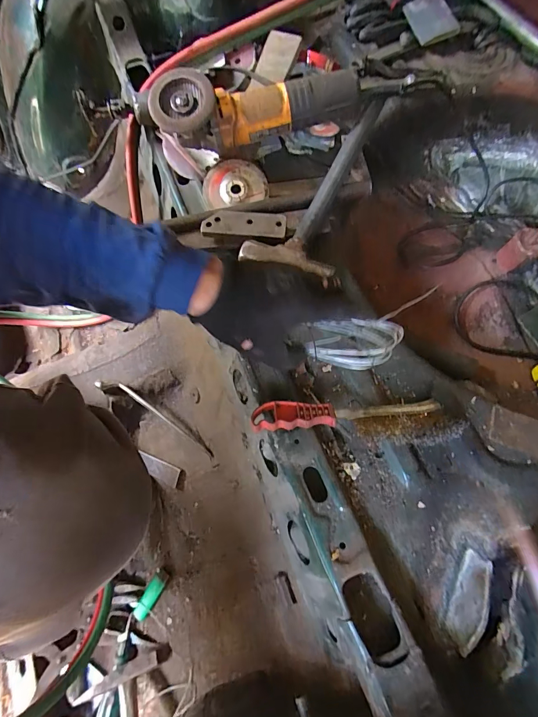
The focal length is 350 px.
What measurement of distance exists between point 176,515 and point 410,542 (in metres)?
0.392

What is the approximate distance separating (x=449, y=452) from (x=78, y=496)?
1.226 ft

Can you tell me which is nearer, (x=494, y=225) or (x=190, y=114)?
(x=190, y=114)

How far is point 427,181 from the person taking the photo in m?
0.748

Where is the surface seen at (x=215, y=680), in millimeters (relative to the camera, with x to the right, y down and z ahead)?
(-77, 468, 507)

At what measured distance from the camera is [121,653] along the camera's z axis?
548 millimetres

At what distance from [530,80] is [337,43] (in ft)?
1.161

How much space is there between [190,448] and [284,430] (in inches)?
10.52

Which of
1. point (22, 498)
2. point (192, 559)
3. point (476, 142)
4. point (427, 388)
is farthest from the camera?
point (476, 142)

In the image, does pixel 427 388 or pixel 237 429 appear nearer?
pixel 427 388

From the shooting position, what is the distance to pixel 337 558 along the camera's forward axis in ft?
1.151

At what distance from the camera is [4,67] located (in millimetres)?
686

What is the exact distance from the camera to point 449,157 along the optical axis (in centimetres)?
73.0

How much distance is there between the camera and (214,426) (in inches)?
22.09

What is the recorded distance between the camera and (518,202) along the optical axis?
2.310 feet

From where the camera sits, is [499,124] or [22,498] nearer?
[22,498]

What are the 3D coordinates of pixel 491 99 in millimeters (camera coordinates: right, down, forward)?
(414, -483, 648)

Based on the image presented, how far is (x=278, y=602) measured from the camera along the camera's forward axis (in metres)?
0.456

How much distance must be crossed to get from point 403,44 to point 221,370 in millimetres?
685

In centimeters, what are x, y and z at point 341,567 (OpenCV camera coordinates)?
(7.3, 20.8, 34.7)

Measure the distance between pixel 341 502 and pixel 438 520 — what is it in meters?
0.106

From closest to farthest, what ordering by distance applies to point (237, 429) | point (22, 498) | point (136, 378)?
1. point (22, 498)
2. point (237, 429)
3. point (136, 378)

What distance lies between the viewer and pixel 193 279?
0.997 feet
